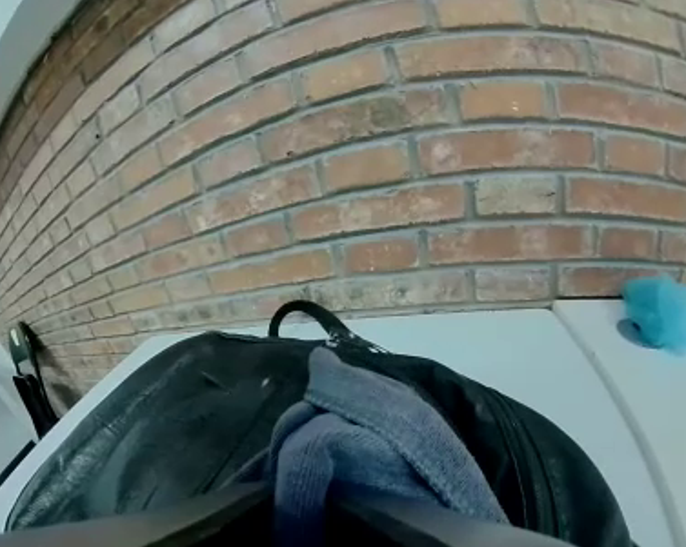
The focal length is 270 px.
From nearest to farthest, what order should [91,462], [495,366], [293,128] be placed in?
[91,462] < [495,366] < [293,128]

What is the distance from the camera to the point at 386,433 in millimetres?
92

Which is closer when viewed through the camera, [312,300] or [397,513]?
[397,513]

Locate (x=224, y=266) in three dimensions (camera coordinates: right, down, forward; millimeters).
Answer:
(-202, -19, 451)

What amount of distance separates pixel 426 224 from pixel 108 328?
0.814 m

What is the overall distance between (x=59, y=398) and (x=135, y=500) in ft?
6.041

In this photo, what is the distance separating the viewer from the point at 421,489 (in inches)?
3.23

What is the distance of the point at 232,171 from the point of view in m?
0.390

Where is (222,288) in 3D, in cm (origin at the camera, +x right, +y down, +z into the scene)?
(-21.5, 2.0, 46.8)

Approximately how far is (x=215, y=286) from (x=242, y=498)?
451 millimetres

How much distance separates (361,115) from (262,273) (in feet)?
0.887

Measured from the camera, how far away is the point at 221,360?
0.191m

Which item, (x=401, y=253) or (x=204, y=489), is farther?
(x=401, y=253)

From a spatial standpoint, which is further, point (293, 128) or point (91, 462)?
point (293, 128)

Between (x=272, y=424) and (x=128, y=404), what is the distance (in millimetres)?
138

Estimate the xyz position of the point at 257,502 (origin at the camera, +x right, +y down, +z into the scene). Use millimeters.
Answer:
(-27, 76, 68)

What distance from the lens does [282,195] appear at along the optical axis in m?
0.392

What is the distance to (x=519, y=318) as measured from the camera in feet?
1.165

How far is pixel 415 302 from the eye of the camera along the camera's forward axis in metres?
0.411

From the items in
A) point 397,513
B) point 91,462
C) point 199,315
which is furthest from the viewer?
point 199,315

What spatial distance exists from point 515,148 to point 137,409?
47.5 centimetres

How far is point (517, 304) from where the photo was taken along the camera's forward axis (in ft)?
1.243

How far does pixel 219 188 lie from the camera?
0.403 meters
